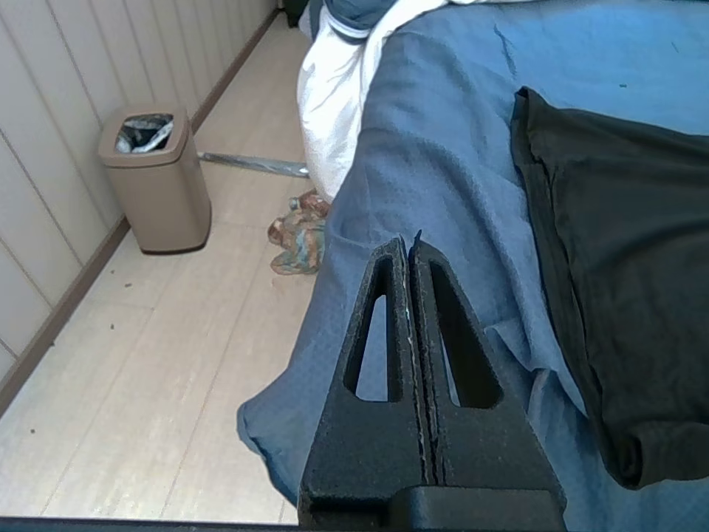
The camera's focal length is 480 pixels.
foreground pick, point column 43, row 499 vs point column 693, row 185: point column 693, row 185
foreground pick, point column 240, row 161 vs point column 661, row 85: point column 661, row 85
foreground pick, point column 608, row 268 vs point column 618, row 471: point column 618, row 471
